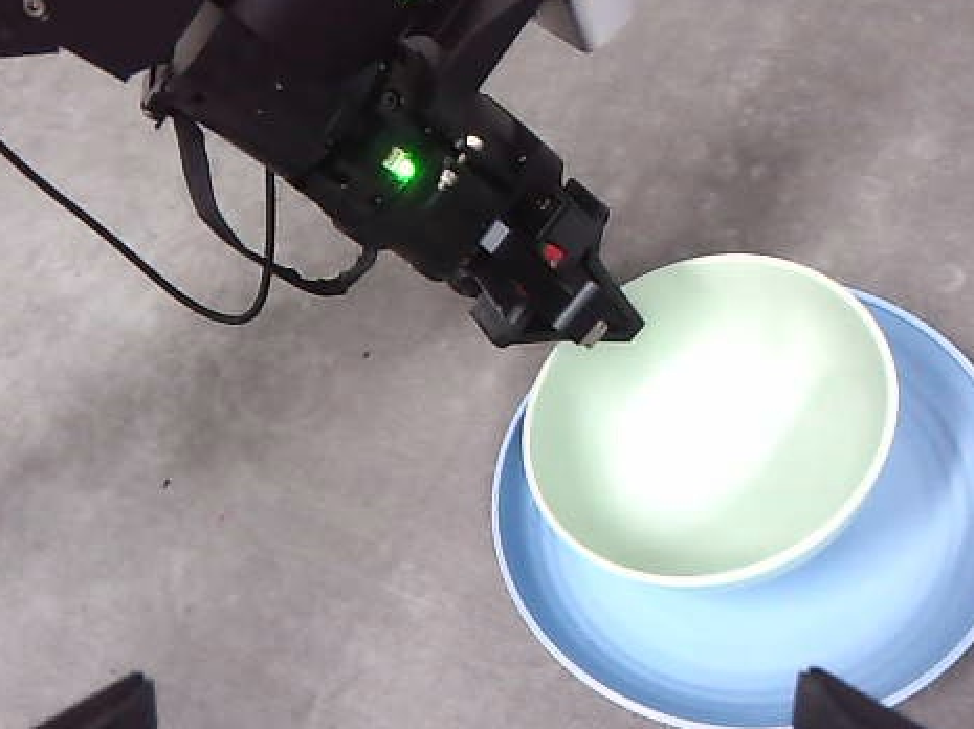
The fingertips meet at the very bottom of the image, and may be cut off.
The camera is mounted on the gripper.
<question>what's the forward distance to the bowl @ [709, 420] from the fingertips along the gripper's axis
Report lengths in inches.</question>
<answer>I'd say 11 inches.</answer>
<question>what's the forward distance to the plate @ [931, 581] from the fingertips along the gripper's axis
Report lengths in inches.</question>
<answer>I'd say 8 inches.</answer>
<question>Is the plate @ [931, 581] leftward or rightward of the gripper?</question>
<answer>It's right for the plate @ [931, 581].</answer>
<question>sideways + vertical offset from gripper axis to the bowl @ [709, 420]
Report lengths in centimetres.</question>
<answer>To line the gripper up with the bowl @ [709, 420] in its own frame, it should move 10 centimetres to the right and 5 centimetres down.</answer>
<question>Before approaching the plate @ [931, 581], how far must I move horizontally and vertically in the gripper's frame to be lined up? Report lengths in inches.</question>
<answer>Go 7 inches to the right and 4 inches down.</answer>
